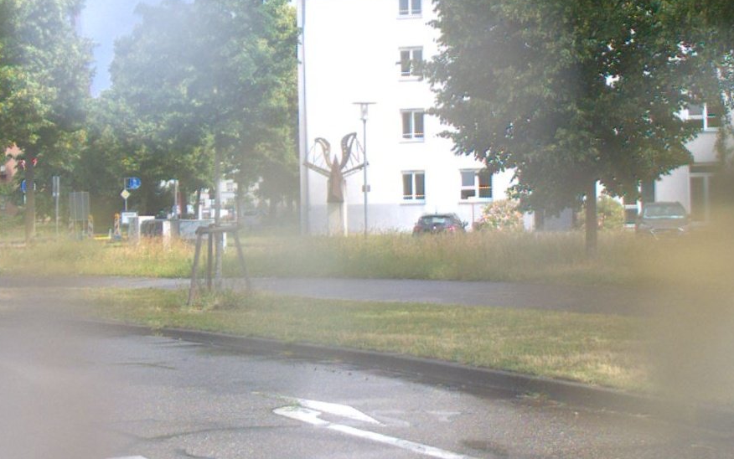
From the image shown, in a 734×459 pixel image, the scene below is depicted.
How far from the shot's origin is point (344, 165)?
6288 cm

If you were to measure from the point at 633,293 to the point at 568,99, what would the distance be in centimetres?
584

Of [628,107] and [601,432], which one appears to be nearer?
[601,432]

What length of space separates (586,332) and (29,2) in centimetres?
1495

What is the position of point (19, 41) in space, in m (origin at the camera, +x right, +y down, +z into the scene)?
(-7.09, -3.67, 27.22)

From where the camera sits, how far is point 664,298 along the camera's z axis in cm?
2006

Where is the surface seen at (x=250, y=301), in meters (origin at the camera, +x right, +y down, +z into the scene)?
(-1.77, 1.04, 20.57)

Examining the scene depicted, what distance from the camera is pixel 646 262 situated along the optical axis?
24.8 meters

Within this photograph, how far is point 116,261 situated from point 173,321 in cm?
1616

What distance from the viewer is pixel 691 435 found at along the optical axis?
30.6 feet

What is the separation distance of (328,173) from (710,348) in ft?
156

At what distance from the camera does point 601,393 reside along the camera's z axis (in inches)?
441

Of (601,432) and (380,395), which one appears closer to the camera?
(601,432)

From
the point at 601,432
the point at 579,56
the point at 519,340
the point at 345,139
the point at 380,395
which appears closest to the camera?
the point at 601,432

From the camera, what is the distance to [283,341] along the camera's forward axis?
15552 mm

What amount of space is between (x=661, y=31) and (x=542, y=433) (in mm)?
16216

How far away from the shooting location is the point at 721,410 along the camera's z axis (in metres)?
10.0

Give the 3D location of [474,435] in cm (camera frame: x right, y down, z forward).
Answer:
(75, 137, 955)

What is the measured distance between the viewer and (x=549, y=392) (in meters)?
11.8

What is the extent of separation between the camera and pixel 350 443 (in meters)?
9.23

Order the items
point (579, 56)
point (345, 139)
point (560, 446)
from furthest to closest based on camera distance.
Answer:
point (345, 139)
point (579, 56)
point (560, 446)

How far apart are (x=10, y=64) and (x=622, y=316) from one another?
15623 mm

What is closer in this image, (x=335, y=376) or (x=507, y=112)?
(x=335, y=376)
